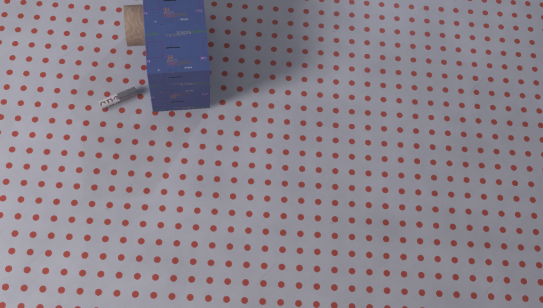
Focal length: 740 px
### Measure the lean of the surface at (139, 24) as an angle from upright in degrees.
Roughly 61 degrees

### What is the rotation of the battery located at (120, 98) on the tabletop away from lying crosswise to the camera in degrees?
Roughly 27 degrees

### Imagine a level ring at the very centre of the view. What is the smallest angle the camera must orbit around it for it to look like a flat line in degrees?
Roughly 67 degrees

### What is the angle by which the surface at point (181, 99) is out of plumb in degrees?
Roughly 0 degrees

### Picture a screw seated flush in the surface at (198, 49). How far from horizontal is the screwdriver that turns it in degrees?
Roughly 90 degrees

